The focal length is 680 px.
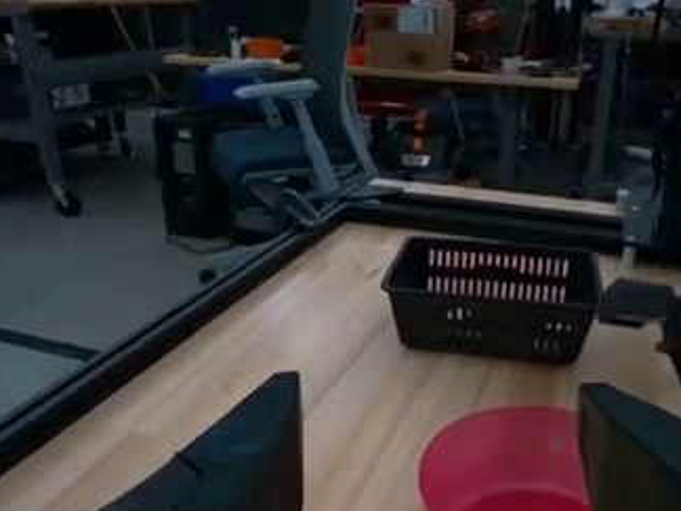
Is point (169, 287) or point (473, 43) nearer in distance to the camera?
point (169, 287)

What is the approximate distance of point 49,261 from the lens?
2854mm

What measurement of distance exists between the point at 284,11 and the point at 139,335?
11.646 ft

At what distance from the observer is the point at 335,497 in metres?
0.357

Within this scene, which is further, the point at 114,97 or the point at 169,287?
the point at 114,97

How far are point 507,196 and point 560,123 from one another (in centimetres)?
269.6

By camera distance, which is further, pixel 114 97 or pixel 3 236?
pixel 114 97

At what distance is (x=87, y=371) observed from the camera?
17.84 inches

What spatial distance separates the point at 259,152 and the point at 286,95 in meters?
0.296

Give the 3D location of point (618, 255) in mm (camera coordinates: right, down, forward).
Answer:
(283, -1, 665)

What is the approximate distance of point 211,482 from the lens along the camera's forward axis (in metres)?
0.072

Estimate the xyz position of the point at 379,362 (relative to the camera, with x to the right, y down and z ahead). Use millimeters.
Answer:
(29, 78, 490)

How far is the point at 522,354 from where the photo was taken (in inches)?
19.15

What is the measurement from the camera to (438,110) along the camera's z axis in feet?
9.071

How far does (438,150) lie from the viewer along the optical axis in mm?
2612

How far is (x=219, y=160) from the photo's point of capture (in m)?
2.523

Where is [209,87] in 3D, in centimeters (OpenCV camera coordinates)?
(-55.6, -72.4, 308.8)

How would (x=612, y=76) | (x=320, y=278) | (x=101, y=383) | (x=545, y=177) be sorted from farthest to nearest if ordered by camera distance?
(x=545, y=177) → (x=612, y=76) → (x=320, y=278) → (x=101, y=383)

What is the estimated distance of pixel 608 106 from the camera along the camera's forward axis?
248.7 centimetres

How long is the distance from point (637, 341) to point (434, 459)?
0.876 feet

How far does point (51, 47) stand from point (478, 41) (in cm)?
225.4

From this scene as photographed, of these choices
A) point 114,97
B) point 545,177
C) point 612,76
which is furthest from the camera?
point 114,97

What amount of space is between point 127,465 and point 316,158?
1918mm
